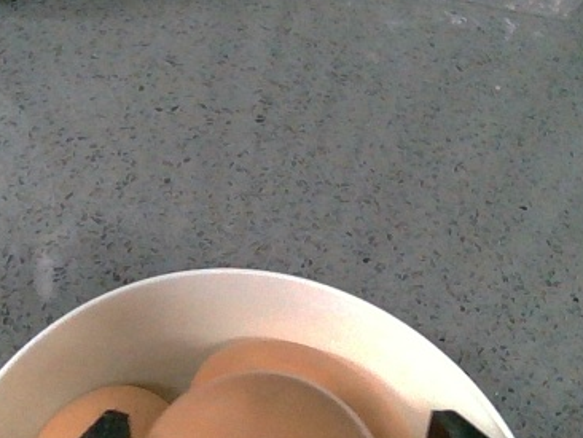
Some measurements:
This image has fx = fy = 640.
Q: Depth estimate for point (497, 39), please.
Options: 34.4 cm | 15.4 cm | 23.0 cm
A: 34.4 cm
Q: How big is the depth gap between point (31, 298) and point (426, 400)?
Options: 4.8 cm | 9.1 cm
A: 4.8 cm
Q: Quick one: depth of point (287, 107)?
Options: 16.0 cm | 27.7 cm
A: 27.7 cm
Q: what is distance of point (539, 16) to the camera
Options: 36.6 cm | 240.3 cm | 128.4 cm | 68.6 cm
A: 36.6 cm
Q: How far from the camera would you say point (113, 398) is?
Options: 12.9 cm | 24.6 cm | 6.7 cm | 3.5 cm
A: 12.9 cm
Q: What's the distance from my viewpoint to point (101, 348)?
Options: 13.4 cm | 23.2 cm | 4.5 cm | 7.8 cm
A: 13.4 cm
